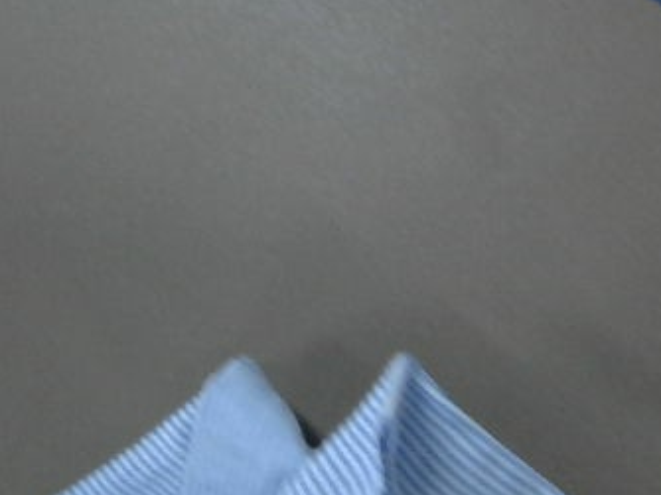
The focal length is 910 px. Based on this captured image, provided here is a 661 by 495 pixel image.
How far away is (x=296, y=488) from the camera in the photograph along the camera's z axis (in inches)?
8.38

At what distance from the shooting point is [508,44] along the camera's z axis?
0.259 metres

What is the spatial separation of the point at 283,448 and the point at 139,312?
0.246 ft

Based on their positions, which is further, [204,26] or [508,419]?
[204,26]

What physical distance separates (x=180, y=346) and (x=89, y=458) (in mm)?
41

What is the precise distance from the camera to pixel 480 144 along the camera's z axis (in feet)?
0.839

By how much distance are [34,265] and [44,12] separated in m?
0.085

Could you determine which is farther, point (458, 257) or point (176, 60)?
point (176, 60)

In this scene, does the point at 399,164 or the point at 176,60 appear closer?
the point at 399,164

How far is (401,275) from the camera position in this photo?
0.255m

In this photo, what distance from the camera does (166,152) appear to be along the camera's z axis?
0.920 feet

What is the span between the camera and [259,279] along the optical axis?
266mm

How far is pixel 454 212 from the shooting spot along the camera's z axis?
25.5cm

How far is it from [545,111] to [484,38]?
0.029 m

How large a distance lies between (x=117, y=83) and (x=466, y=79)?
0.111 meters

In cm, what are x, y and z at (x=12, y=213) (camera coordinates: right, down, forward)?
(-10.0, -1.1, 29.0)

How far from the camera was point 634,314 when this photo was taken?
0.238 metres

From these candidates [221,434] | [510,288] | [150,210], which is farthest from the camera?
[150,210]

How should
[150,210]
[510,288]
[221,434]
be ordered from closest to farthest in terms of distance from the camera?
[221,434], [510,288], [150,210]

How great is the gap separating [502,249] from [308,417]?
0.231 feet

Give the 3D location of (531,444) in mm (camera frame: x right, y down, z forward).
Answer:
(52, 51, 239)

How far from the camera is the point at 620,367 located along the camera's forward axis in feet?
0.776

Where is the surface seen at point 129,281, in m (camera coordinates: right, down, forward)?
(-0.060, 0.010, 0.276)
